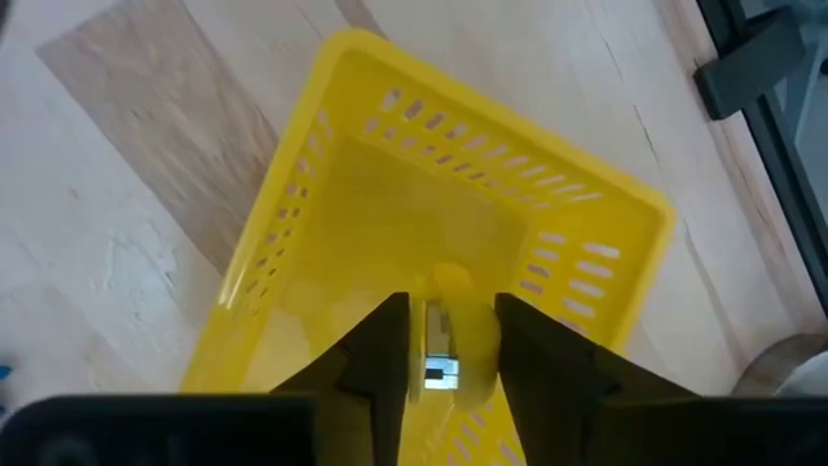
Which side of the fingers is the small yellow stapler seen at <450, 329> on, and how far over, in centimeters? Number only. Use signs: + is right.
-0.2
The small yellow stapler seen at <450, 329> — depth, in centimeters? Number only.
9.5
